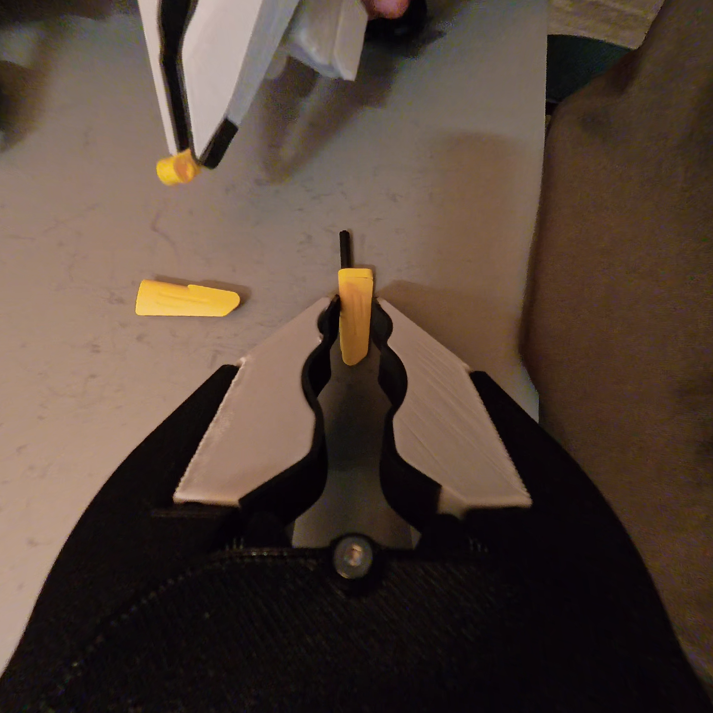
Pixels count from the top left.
**Which is the more faraway one, the point at (342, 118) or the table at (57, 371)?**
point at (342, 118)

**What distance is the point at (609, 249) from the camera at, in meters?**
0.140

**Using depth, how far is the table at (57, 371) from the point at (513, 175), in meters?**
0.226

**Using depth, how far is the point at (342, 118) from the point at (110, 398), in meters?**
0.167

